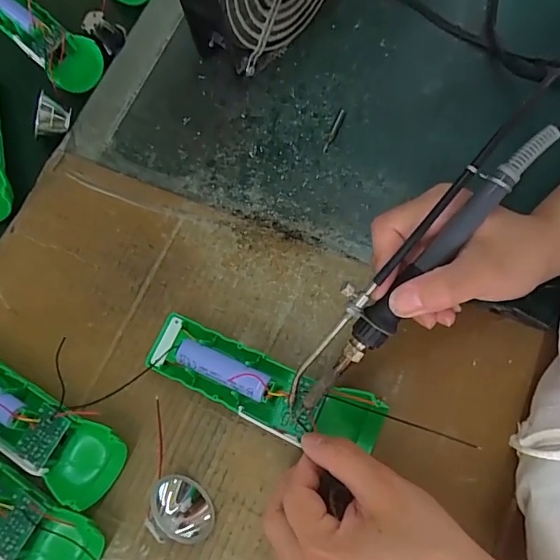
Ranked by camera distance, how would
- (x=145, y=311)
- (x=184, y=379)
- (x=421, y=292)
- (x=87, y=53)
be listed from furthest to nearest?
(x=87, y=53)
(x=145, y=311)
(x=184, y=379)
(x=421, y=292)

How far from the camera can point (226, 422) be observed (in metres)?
0.318

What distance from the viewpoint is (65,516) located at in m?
0.280

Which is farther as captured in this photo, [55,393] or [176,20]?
[176,20]

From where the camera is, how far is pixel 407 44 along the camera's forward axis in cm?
39.9

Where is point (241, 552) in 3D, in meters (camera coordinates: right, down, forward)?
(-0.024, 0.170, 0.287)

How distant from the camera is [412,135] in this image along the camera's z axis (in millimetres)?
386

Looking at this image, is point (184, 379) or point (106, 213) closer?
point (184, 379)

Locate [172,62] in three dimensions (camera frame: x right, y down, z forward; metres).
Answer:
(-0.092, -0.186, 0.406)

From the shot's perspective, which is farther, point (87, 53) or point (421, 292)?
point (87, 53)

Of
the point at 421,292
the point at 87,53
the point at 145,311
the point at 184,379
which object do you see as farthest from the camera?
the point at 87,53

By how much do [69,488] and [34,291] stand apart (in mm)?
147

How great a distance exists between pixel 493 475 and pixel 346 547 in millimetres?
127

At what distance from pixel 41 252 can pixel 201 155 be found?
0.481ft

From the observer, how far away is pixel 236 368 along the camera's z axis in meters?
0.301

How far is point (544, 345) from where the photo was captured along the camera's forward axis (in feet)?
1.036

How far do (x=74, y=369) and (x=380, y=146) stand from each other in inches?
11.52

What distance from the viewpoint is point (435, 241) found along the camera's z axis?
0.259 meters

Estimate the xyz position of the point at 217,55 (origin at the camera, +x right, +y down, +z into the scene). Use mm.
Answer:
(-52, -186, 395)

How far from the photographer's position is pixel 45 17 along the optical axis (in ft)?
1.314

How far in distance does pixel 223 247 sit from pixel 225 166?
2.81 inches

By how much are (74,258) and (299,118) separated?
8.33 inches

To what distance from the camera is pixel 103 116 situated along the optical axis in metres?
0.392
